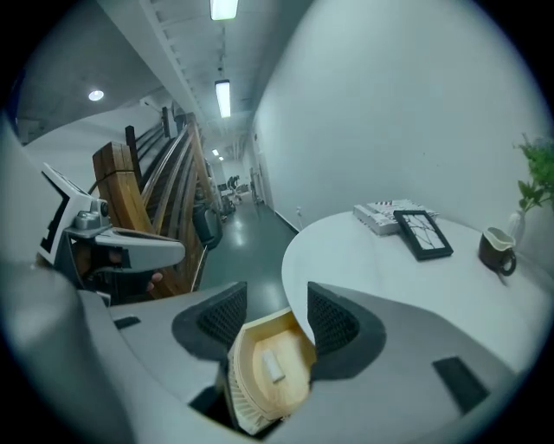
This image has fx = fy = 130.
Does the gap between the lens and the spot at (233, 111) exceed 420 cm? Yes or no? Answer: no
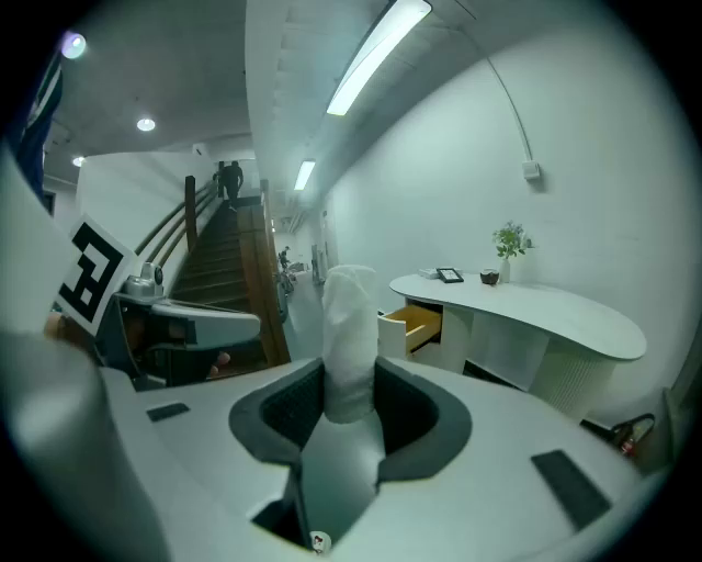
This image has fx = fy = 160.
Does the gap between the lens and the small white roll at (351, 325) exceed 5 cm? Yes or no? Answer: yes
